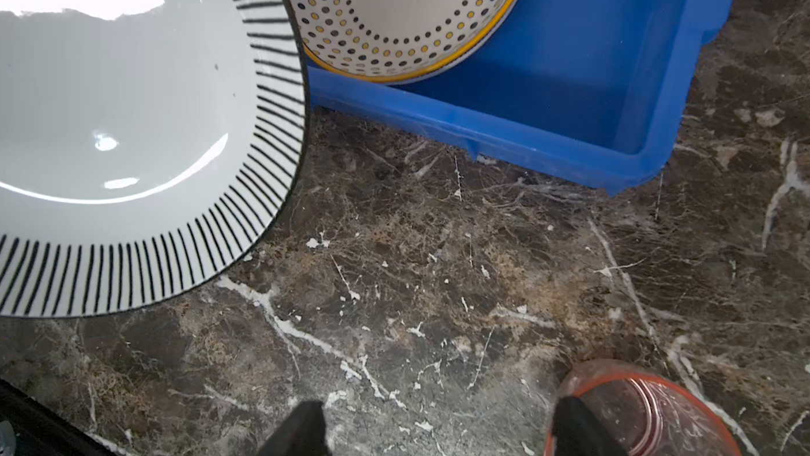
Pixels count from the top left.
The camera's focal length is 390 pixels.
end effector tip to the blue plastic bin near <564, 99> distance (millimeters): 246
